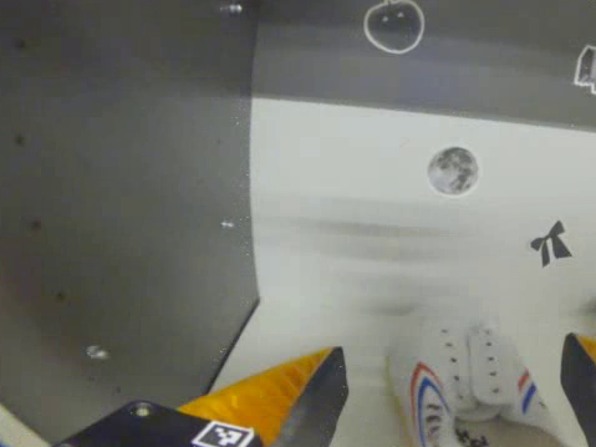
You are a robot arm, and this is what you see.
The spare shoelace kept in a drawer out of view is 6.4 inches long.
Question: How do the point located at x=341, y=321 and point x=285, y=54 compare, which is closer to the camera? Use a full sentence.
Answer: Of the two, the point located at x=341, y=321 and point x=285, y=54, the one nearest the camera is point x=285, y=54.

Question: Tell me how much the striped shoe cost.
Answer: Can't tell from the photo.

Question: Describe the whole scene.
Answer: A white shoe with red and blue stripes sits on a pale surface beside a dark grey panel. The orange and black fingers of a gripper reach in from the bottom and right edges. Small pictures, including a moon and a dark bow, appear on the pale surface, and white outline drawings appear on the grey band at the top.

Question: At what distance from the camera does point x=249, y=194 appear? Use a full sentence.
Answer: The depth of point x=249, y=194 is 34.6 centimeters.

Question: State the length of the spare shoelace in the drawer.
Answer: 6.4 inches.

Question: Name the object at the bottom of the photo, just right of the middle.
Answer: A white shoe with red and blue stripes.

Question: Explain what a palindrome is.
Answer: A palindrome is a word or phrase that reads the same forwards and backwards, such as "level".

